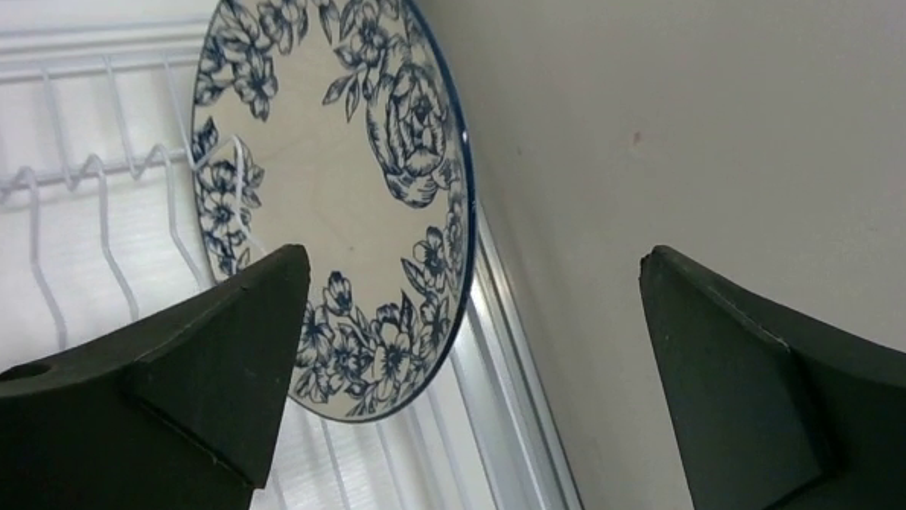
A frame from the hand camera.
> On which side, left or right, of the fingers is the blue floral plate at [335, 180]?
left
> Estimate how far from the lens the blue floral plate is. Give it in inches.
10.8
